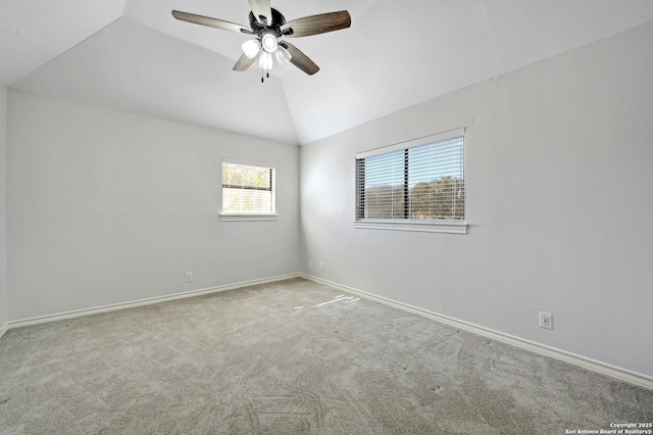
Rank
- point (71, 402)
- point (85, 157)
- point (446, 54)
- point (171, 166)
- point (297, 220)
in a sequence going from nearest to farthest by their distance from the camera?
1. point (71, 402)
2. point (446, 54)
3. point (85, 157)
4. point (171, 166)
5. point (297, 220)

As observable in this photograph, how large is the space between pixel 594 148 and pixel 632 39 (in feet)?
2.47

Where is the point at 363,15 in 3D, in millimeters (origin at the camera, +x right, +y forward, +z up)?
(364, 2676, 1970)

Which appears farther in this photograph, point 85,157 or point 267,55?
point 85,157

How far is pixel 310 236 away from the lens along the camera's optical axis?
16.0ft

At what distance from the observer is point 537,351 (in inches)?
91.4

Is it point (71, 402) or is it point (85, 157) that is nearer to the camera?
point (71, 402)

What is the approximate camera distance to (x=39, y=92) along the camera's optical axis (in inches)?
114

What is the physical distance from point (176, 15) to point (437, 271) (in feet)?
10.6

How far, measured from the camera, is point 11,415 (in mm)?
1584

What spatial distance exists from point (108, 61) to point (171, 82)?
0.60 metres

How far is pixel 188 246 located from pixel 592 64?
466 centimetres

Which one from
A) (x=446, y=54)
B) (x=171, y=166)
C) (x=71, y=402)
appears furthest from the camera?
(x=171, y=166)

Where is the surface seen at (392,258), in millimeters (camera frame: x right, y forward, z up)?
(846, 3520, -531)

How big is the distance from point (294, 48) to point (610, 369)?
343 centimetres

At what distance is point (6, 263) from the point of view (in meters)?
2.75

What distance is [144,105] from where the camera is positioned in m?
3.42

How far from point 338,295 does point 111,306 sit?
112 inches

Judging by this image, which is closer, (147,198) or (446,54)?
(446,54)

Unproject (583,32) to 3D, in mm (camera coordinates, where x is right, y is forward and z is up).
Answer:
(1925, 2053, 1389)

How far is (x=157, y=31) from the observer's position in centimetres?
282

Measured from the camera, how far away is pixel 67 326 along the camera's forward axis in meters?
2.85

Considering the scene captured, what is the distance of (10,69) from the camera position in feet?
8.19
